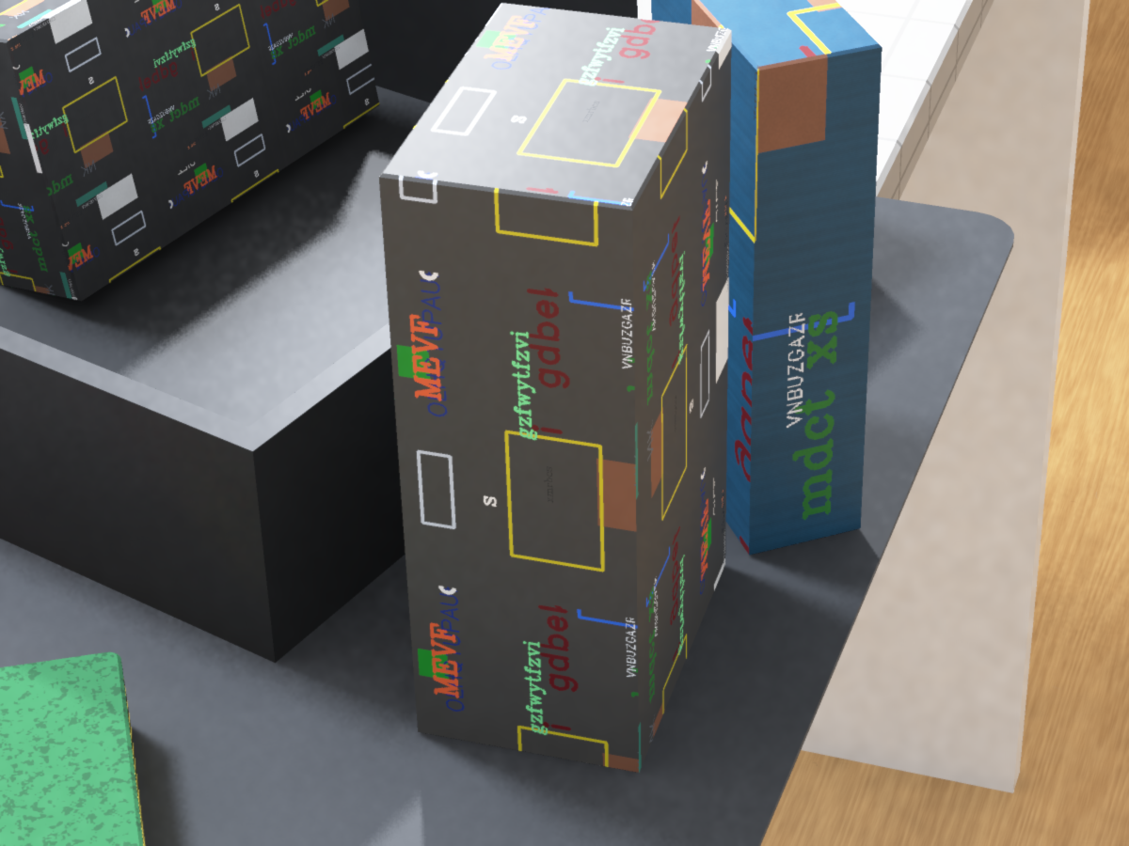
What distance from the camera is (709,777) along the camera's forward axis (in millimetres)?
769

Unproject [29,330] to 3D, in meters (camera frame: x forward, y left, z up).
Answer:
(0.958, 0.182, 0.032)

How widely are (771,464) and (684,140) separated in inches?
5.96

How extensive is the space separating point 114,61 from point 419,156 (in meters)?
0.29

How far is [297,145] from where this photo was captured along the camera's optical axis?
3.400ft

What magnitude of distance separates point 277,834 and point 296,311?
0.843 ft

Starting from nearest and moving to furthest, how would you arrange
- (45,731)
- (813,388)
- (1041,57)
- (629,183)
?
(629,183), (45,731), (813,388), (1041,57)

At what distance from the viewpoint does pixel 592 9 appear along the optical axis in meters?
1.01

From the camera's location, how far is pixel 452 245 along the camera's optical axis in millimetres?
690

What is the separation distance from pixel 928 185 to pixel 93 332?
669mm

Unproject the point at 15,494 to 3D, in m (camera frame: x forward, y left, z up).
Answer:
(0.850, 0.165, -0.022)

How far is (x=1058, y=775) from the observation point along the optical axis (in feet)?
5.72

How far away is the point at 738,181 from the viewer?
2.588 ft

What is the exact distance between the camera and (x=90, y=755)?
743 millimetres

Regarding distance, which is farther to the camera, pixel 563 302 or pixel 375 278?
pixel 375 278

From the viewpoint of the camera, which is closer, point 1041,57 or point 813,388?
point 813,388

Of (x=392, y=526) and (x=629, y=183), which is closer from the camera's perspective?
(x=629, y=183)

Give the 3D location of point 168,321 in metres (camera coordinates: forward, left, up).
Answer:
(0.960, 0.135, 0.034)

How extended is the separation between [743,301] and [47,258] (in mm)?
274

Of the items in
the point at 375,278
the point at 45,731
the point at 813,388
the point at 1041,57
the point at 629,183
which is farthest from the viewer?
the point at 1041,57

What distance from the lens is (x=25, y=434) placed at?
32.71 inches

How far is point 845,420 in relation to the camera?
83.3 centimetres

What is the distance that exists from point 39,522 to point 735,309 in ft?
0.72
